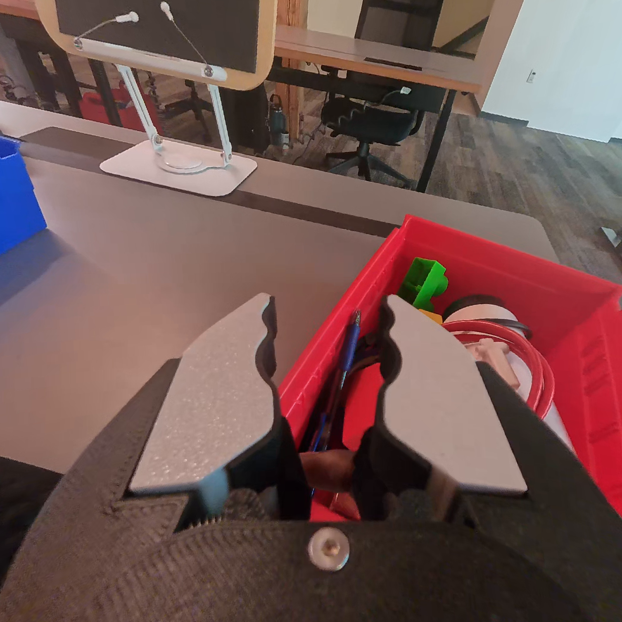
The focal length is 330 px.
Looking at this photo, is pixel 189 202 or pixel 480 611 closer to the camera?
pixel 480 611

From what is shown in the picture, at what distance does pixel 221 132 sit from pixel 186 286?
0.314 m

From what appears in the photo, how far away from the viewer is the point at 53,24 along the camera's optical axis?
1.621 ft

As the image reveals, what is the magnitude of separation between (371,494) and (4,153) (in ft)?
1.674

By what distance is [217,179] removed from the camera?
0.581 m

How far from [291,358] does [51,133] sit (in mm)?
680

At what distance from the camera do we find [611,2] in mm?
3043

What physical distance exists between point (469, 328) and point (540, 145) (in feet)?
13.932

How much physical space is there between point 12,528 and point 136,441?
0.215 meters

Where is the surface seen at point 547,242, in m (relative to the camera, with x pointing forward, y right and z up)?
(0.541, 0.399, 0.115)

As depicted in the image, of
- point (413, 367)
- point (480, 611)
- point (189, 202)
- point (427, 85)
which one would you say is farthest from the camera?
point (427, 85)

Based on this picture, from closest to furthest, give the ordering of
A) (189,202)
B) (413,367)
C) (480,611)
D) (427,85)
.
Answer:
(480,611)
(413,367)
(189,202)
(427,85)

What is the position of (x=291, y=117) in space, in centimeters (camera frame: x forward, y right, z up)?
(261.6, -14.1, 148.4)

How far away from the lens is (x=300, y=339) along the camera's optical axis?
35.1cm

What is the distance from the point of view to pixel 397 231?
0.325 metres

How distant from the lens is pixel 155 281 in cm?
39.5

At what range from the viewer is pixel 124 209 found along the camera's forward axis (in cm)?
49.5

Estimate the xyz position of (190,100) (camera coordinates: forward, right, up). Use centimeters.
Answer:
(271.6, -93.4, 164.2)

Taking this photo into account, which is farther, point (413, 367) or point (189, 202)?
point (189, 202)

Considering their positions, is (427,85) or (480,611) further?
(427,85)

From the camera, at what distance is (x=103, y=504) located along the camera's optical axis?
6.0 cm

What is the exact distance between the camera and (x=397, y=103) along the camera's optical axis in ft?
4.940

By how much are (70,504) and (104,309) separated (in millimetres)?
345
